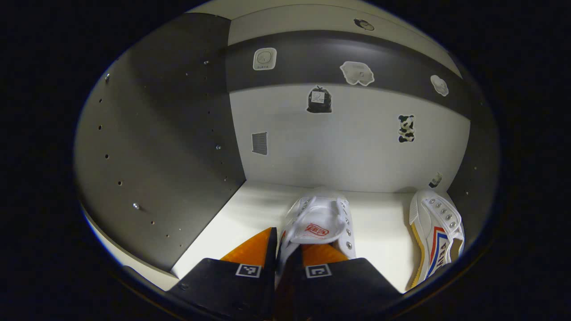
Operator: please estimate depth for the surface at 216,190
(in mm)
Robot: 206
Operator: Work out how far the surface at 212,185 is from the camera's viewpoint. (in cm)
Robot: 19.7
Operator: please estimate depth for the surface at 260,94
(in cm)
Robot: 19.0
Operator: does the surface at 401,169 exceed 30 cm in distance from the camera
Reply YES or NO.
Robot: NO
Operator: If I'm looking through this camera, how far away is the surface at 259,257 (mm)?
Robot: 75
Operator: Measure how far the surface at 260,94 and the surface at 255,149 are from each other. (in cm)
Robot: 10.7
